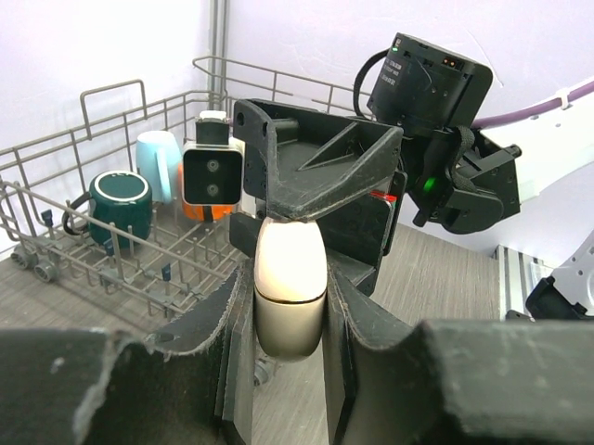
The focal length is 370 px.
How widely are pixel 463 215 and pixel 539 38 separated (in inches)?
20.21

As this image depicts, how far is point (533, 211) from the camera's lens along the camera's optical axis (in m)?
0.73

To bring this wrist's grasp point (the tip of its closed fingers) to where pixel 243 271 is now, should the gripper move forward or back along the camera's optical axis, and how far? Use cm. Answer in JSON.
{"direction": "back", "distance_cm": 2.0}

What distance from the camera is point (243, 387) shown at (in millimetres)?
92

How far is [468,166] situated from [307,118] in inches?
5.84

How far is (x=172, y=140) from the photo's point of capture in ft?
2.04

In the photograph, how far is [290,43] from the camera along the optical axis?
0.75m

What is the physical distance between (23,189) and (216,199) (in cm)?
30.2

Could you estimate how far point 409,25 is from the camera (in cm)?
65.2

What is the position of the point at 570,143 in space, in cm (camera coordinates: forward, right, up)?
(27.5, 20.8, 6.2)

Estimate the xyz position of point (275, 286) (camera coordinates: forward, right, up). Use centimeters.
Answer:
(10.6, -0.7, -1.8)

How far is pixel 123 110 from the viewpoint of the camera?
655 mm

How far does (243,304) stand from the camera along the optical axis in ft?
0.32

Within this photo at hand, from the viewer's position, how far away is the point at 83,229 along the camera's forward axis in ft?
1.71

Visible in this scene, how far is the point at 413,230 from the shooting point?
776mm

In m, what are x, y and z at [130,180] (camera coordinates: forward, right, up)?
(0.527, -0.244, 0.064)

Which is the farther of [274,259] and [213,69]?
[213,69]

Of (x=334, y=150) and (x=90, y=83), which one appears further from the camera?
(x=90, y=83)

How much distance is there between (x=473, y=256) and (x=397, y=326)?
73.5 cm

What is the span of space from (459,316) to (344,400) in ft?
1.92

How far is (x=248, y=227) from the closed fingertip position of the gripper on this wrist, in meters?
0.08

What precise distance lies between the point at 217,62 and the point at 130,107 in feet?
0.83

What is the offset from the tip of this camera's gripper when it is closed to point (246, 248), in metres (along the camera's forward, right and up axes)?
(0.077, -0.029, 0.003)

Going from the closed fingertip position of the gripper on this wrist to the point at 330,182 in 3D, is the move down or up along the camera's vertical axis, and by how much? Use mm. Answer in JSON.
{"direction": "up", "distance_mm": 34}

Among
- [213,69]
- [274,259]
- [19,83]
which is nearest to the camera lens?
[274,259]

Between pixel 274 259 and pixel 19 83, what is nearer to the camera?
pixel 274 259

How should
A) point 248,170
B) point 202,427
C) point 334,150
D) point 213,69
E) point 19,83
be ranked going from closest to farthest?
point 202,427, point 334,150, point 248,170, point 19,83, point 213,69
